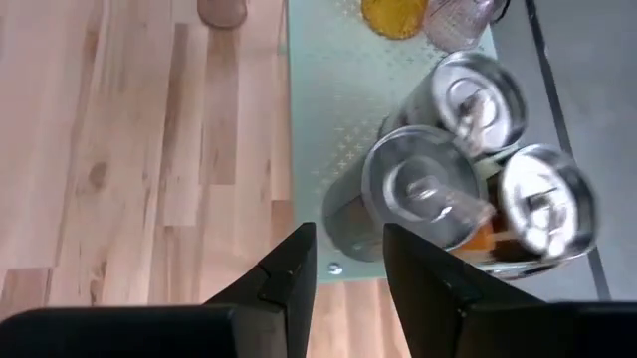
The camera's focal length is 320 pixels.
Input: hey which is further back, pixel (28,201) or pixel (338,113)
Output: pixel (28,201)
Input: In this image, which is closer: pixel (331,76) or pixel (591,304)?
Output: pixel (591,304)
Input: How far off is pixel (491,123) from whoever took this picture?
Output: 221 mm
Input: Which of pixel (349,53) and pixel (567,252) is at the greater distance from the camera?
Output: pixel (349,53)
Input: How long would a straight line from pixel (28,201) to pixel (331,76) be?
Output: 354 mm
